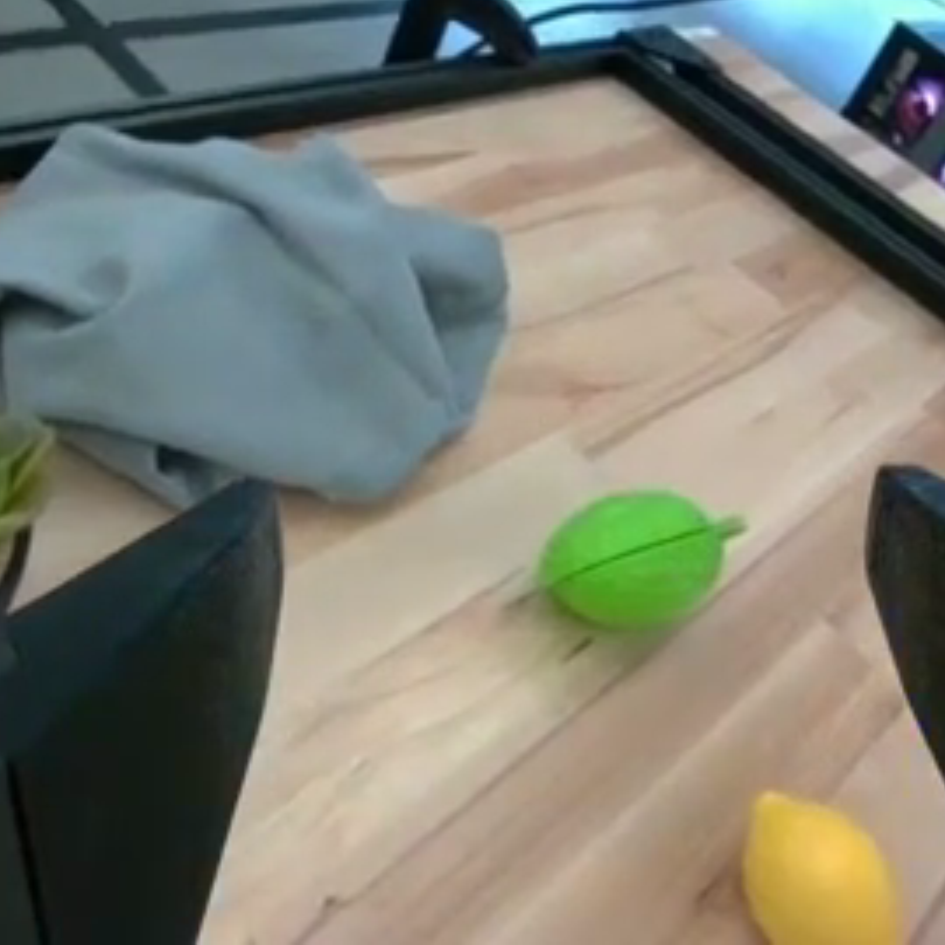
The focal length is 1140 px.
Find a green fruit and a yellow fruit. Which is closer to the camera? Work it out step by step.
Green fruit: pixel (638, 547), depth ≈ 40.4 cm
Yellow fruit: pixel (817, 873), depth ≈ 33.2 cm
Compare the depths: 33.2 < 40.4
Closer to the camera: yellow fruit
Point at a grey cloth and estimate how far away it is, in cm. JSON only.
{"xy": [239, 320], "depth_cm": 40.1}
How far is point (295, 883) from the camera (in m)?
0.313
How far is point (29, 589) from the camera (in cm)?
35.3
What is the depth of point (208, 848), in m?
0.086
